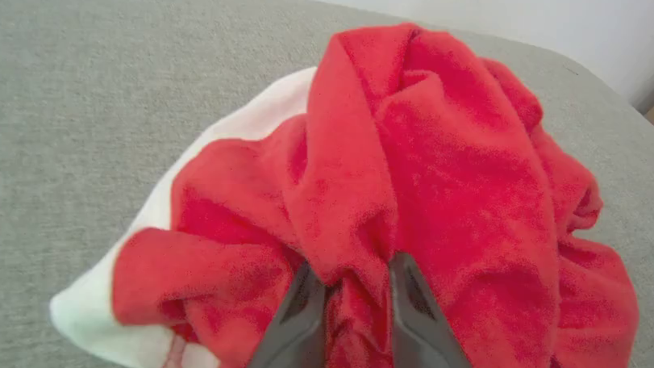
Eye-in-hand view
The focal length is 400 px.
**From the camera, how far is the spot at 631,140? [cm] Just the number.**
37.3

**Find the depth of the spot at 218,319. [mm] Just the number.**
100

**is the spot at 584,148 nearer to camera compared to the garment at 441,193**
No.

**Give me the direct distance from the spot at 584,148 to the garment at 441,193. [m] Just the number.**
0.277

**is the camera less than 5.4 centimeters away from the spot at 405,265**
No.

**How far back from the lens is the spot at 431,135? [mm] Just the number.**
106

